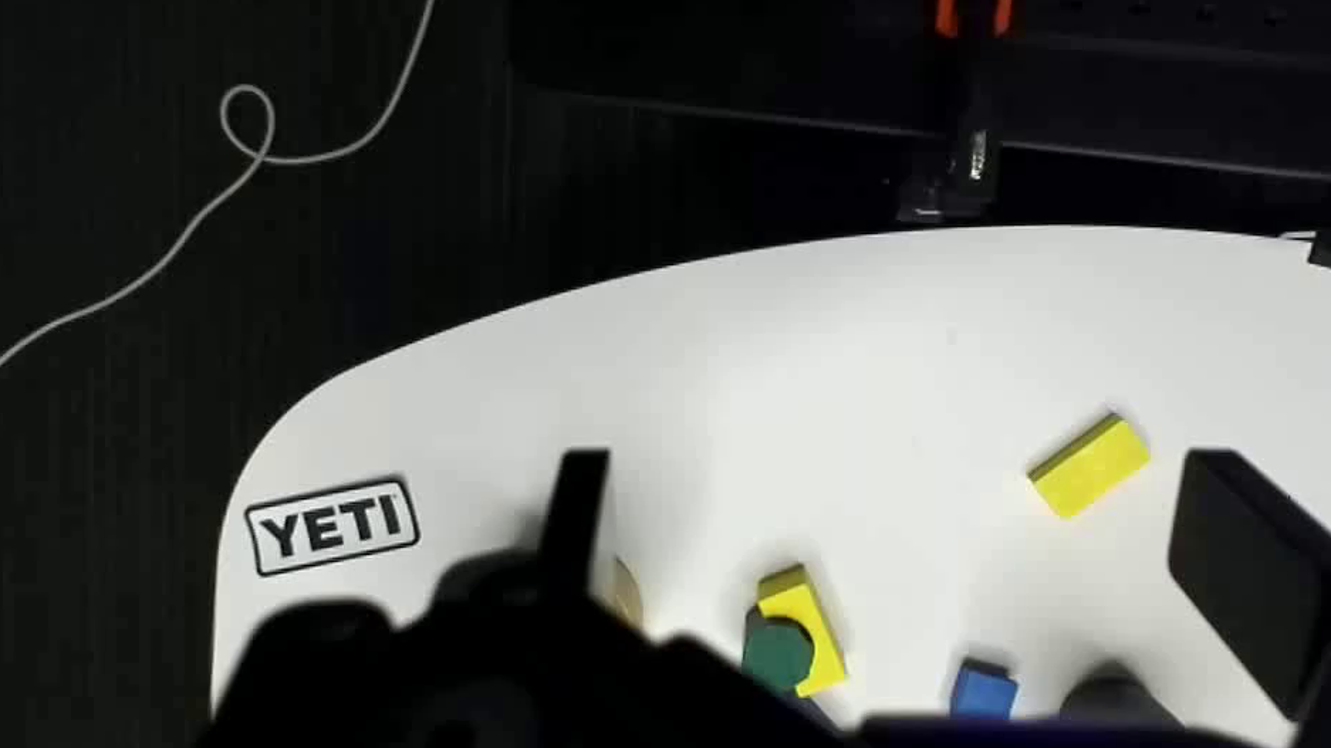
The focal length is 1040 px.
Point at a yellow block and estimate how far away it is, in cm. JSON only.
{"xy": [1090, 466], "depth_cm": 57.7}
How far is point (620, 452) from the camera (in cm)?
61.0
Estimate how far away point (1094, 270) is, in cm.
57.5
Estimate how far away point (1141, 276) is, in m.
0.573
